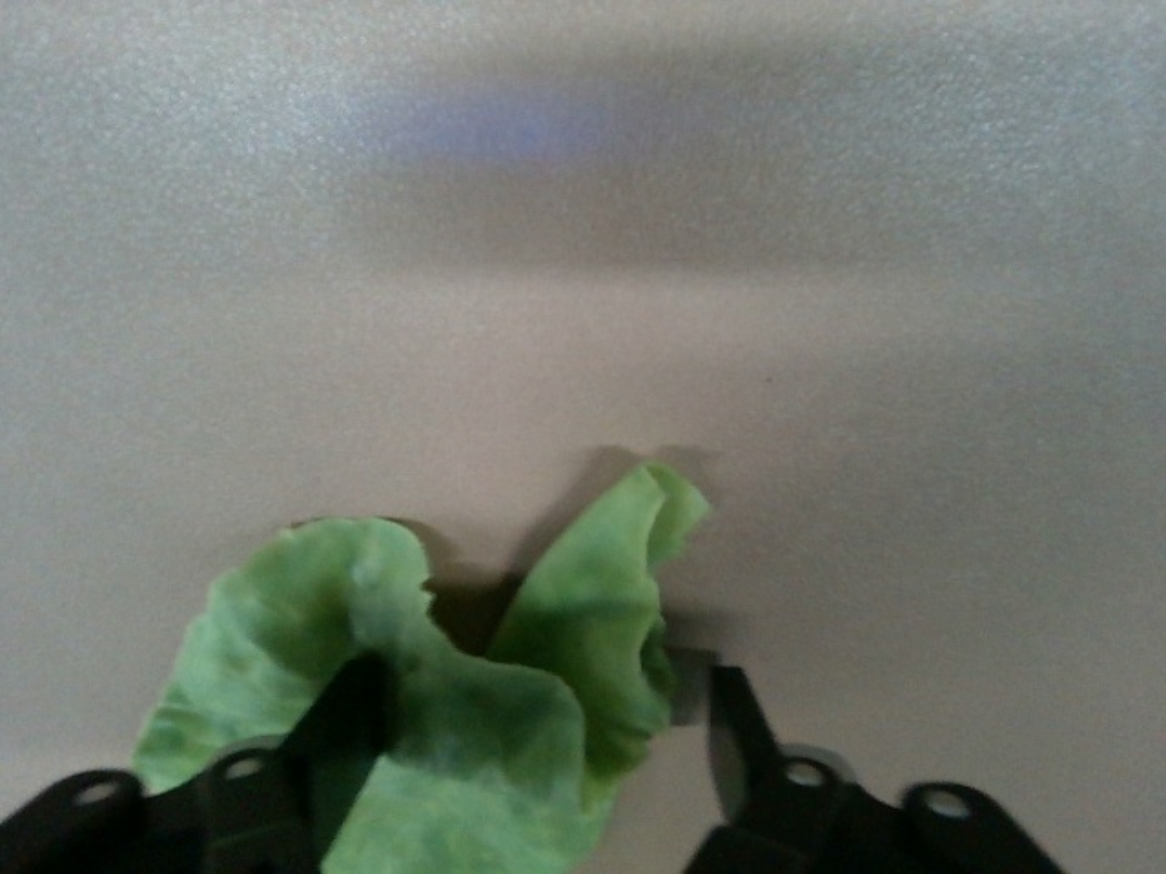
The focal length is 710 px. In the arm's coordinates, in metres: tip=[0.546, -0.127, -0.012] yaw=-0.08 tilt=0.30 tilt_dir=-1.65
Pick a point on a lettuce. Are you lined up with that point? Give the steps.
Lettuce: at (454, 727)
Spot straight below the gripper: (544, 711)
Gap right in the picture ≈ -0.015 m
Gap up in the picture ≈ 0.021 m (measured in the arm's xy plane; from this camera angle, the point appears below the landing spot)
Picture right, in the arm's axes = (cos(yaw), sin(yaw)) = (cos(-0.08), sin(-0.08)) = (0.997, -0.080)
Picture up, in the arm's axes = (-sin(yaw), cos(yaw)) = (0.080, 0.997)
Move = gap right × picture right + gap up × picture up = -0.015 × (0.997, -0.080) + 0.021 × (0.080, 0.997) = (-0.013, 0.022) m
Goal = tip + move = (0.546, -0.127) + (-0.013, 0.022) = (0.533, -0.105) m
Length of the move = √((-0.013)² + 0.022²) = 0.026 m
Lined up (within 0.02 m)? 0.026 ≥ 0.02, so no
